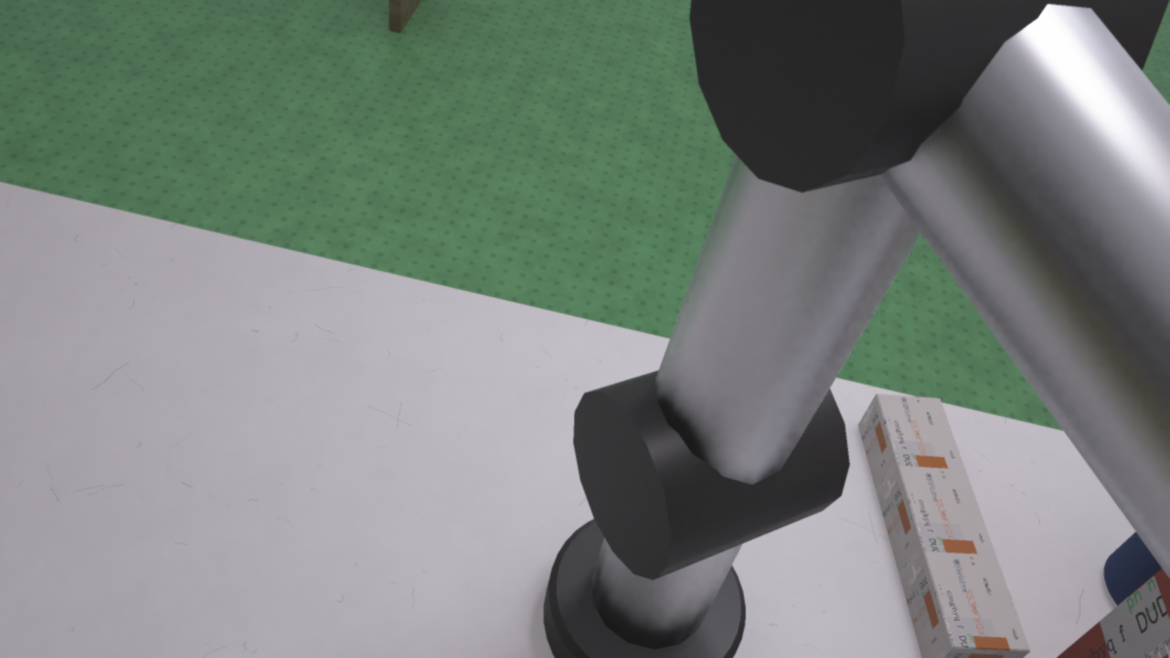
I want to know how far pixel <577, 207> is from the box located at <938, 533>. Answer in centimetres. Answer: approximately 153.8 cm
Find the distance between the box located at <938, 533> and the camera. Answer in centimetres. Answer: approximately 58.9 cm
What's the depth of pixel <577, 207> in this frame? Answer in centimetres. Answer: approximately 205.7 cm
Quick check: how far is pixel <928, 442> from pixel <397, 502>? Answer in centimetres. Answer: approximately 35.3 cm
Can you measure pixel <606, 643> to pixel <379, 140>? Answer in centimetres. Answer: approximately 177.5 cm
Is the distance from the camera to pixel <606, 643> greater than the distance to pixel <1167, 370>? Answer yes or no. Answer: yes
